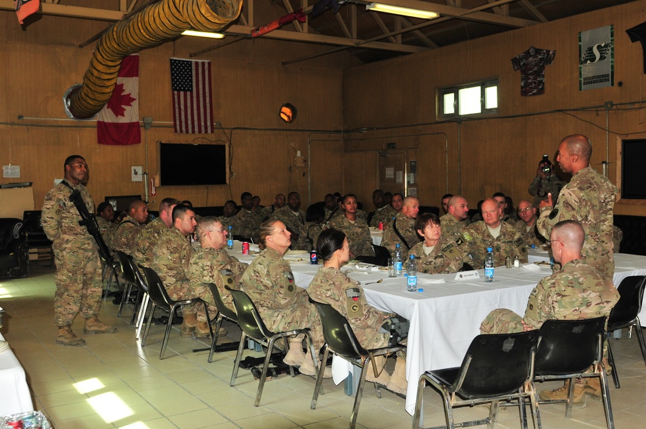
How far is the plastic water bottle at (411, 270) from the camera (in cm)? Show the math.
Edge pixels: (411, 254), (411, 291)
Real size ≈ 27.6 cm
Size in pixels = 291 - 254 = 37 px
Focal length ≈ 630 px
Depth = focal length × real size / size in pixels = 630 × 27.6 / 37 = 469.9 cm
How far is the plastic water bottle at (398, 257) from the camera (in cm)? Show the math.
Edge pixels: (397, 243), (398, 275)
Real size ≈ 27.8 cm
Size in pixels = √((398 - 397)² + (275 - 243)²) = 32 px
Depth = focal length × real size / size in pixels = 630 × 27.8 / 32 = 547.3 cm
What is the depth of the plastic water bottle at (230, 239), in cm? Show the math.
Edge pixels: (230, 225), (230, 249)
Real size ≈ 31.6 cm
Size in pixels = 249 - 225 = 24 px
Depth = focal length × real size / size in pixels = 630 × 31.6 / 24 = 829.5 cm
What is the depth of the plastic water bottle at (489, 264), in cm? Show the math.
Edge pixels: (489, 246), (488, 282)
Real size ≈ 27.7 cm
Size in pixels = √((489 - 488)² + (282 - 246)²) = 36 px
Depth = focal length × real size / size in pixels = 630 × 27.7 / 36 = 484.8 cm
